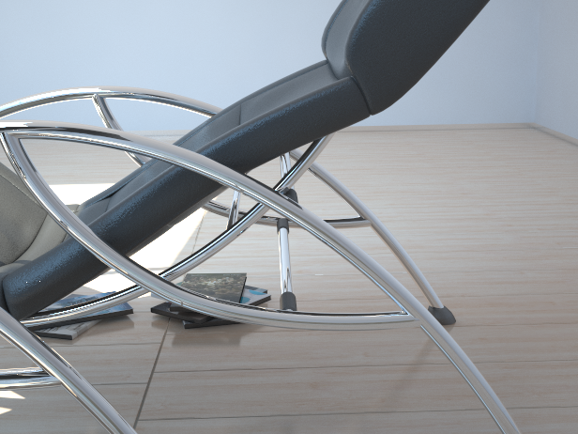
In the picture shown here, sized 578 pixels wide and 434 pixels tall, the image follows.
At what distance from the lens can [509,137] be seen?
19.2 feet

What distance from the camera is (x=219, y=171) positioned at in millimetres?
1432

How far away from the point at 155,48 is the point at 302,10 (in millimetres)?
1117

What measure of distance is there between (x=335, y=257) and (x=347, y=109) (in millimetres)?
1561

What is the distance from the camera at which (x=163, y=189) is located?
1.50m

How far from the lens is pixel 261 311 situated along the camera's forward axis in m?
1.50

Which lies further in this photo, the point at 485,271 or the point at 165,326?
the point at 485,271

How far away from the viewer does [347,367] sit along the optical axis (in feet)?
6.66

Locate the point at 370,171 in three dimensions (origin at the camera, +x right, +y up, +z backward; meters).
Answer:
(0.45, 0.25, -4.65)

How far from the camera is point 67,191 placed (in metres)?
4.26

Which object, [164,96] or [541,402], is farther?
[164,96]

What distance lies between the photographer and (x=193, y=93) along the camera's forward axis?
245 inches

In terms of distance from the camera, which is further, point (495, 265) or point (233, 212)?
point (495, 265)

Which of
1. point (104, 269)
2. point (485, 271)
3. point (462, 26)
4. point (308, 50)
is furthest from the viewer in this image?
point (308, 50)

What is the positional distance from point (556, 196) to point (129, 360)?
8.18 ft

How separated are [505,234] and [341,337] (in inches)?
49.9

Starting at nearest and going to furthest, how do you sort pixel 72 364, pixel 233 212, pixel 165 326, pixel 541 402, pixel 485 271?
pixel 233 212, pixel 541 402, pixel 72 364, pixel 165 326, pixel 485 271

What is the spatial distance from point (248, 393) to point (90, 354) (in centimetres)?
48

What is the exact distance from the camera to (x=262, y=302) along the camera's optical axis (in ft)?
7.93

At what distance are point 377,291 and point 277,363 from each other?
62 cm

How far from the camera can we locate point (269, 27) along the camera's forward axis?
20.1 feet

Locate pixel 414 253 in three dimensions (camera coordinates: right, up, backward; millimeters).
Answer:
(454, -131, -3010)

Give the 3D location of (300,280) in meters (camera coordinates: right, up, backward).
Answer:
(0.04, -0.21, -2.72)
